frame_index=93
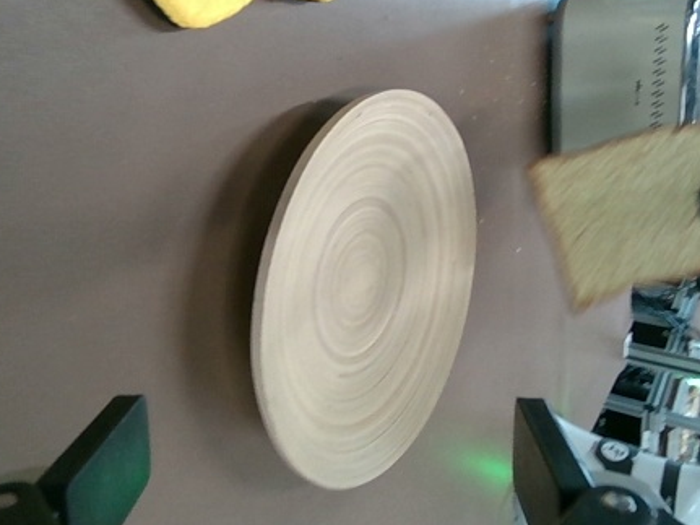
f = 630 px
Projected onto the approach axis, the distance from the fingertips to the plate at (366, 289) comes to 332 mm.
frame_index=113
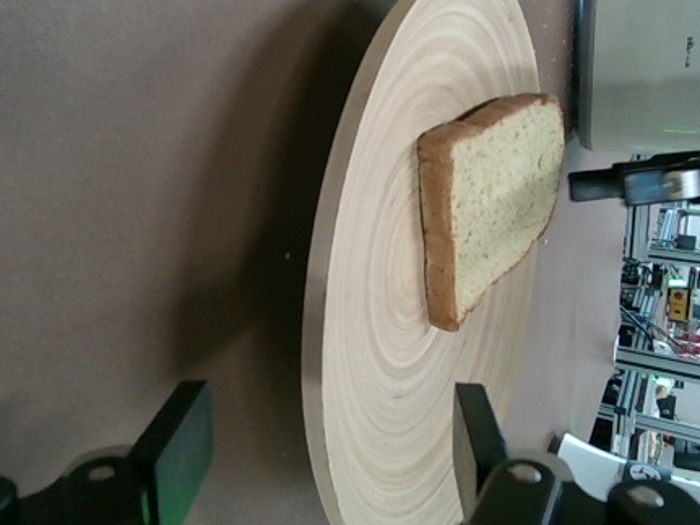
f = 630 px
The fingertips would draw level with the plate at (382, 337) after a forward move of 127 mm.
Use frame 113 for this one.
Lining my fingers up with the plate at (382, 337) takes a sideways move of 16 mm right.
